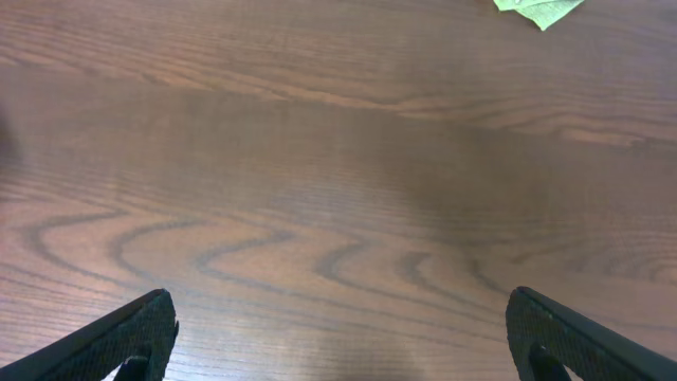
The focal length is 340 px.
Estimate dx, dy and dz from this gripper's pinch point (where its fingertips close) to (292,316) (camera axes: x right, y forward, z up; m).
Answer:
(-0.046, 0.272, -0.102)

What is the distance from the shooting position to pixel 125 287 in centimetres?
36.9

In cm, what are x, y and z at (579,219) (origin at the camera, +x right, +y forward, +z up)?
(30.2, 42.2, -3.8)

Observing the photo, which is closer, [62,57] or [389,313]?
[389,313]

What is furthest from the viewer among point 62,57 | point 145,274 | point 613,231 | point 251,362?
point 62,57

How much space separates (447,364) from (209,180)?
0.338 m

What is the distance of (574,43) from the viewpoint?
0.521 meters

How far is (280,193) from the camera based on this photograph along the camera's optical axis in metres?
0.414

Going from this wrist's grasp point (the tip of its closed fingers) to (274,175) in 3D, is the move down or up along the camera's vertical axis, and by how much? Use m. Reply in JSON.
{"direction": "up", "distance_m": 0.052}

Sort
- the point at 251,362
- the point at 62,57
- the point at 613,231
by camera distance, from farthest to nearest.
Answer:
the point at 62,57, the point at 613,231, the point at 251,362

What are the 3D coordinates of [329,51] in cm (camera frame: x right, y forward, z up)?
(-0.8, 49.2, 19.7)

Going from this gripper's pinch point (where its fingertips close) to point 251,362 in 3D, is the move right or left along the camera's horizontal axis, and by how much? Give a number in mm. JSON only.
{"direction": "left", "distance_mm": 86}

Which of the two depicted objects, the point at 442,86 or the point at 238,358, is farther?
the point at 442,86

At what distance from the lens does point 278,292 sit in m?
0.375

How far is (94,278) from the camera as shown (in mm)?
370

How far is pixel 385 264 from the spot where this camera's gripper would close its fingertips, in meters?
0.306

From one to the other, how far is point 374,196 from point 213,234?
0.195 metres

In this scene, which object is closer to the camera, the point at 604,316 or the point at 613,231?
the point at 604,316

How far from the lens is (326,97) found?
0.464 m

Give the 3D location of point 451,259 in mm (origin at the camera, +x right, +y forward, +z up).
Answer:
(134, 397, -82)

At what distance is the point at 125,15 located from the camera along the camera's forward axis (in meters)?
0.496

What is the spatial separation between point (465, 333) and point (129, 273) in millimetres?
373

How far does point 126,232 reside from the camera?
15.32 inches

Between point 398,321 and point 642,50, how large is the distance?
1.836 feet

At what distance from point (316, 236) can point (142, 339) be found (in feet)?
1.050

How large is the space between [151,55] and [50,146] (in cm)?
17.4

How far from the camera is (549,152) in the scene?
45.2 centimetres
